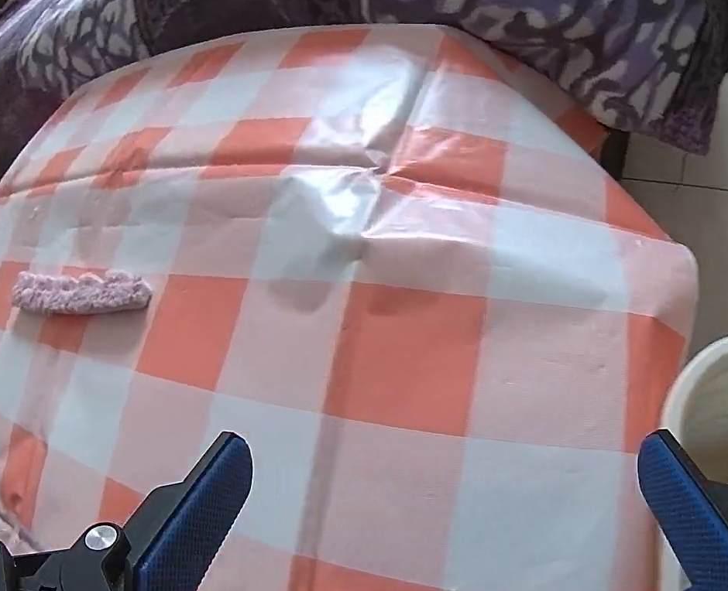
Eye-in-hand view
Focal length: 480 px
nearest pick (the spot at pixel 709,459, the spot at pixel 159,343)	the spot at pixel 159,343
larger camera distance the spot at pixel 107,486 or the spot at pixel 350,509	the spot at pixel 107,486
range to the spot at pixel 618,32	26.7 centimeters
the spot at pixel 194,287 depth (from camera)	23.5 centimeters
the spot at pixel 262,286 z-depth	21.9 centimeters
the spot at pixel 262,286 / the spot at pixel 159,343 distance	6.5 centimeters
